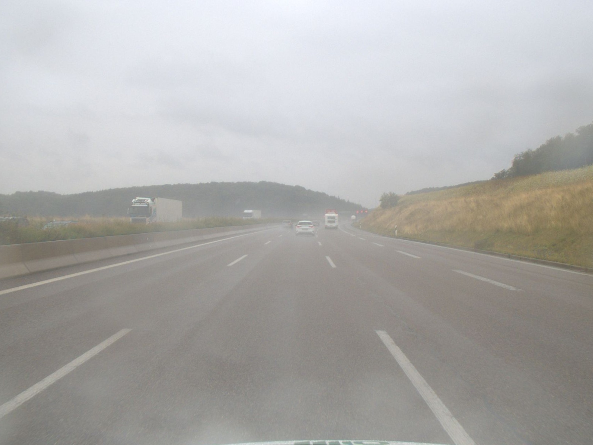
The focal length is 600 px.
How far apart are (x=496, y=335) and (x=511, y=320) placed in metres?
1.26

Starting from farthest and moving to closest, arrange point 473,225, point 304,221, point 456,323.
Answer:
point 304,221 > point 473,225 > point 456,323

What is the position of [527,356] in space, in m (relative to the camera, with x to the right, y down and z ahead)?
(2.70, 1.50, 6.95)

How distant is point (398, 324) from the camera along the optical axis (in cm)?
893

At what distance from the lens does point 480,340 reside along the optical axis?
310 inches

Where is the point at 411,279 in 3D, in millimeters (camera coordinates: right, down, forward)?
(3066, 1442, 15911)

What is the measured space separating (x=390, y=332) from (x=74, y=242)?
14103 mm

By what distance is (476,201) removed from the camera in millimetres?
54565

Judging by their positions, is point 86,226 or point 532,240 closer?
point 86,226

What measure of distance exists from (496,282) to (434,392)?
1026 centimetres

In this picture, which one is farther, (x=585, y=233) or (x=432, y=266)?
(x=585, y=233)

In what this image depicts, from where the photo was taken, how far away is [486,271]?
18.5 metres

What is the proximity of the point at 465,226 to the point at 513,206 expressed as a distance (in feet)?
20.8

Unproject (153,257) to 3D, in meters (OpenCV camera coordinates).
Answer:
(-5.90, 1.37, 24.96)

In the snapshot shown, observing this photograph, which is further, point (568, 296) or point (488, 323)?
point (568, 296)

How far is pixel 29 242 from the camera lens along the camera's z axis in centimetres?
1694

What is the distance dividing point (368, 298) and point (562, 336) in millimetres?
4468

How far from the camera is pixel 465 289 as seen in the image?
13.7 meters

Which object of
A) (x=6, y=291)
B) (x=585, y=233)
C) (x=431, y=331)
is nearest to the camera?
(x=431, y=331)

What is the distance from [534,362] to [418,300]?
5.13 meters

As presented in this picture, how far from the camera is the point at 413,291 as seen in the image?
1333 cm

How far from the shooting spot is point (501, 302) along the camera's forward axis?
1158 cm

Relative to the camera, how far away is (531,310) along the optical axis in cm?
1049
